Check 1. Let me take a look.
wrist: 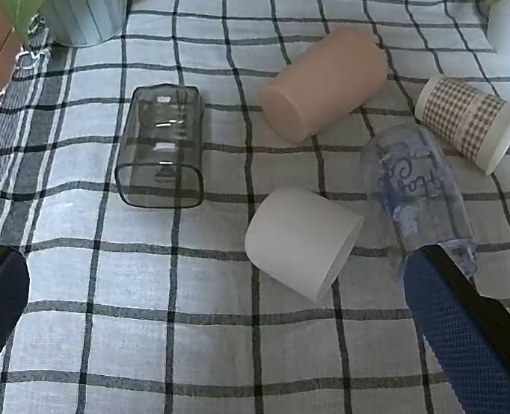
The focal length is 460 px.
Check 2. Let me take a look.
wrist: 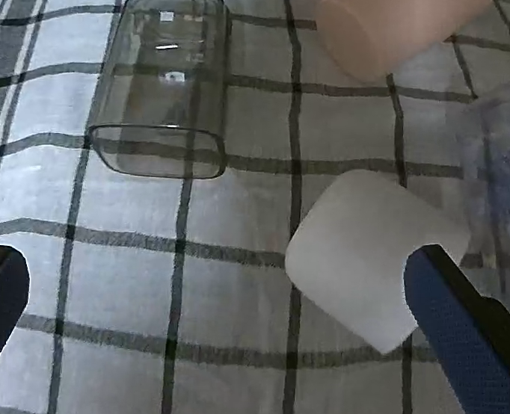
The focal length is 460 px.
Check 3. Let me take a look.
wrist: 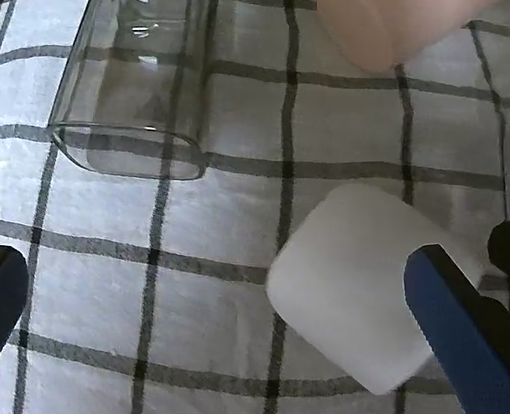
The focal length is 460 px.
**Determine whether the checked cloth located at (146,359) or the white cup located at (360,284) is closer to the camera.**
The white cup.

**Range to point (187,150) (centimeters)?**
About 22.7 cm.

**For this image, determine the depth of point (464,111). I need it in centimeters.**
About 23.5 cm.

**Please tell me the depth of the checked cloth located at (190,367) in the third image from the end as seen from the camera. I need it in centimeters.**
About 30.5 cm.

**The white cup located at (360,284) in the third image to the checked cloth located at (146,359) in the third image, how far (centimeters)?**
About 10.7 cm.

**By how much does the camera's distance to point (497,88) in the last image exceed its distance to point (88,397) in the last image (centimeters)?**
About 4.4 cm.

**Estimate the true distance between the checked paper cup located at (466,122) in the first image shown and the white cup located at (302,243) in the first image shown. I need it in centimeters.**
About 20.5 cm.

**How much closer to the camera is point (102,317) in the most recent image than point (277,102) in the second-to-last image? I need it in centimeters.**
6.4 cm.

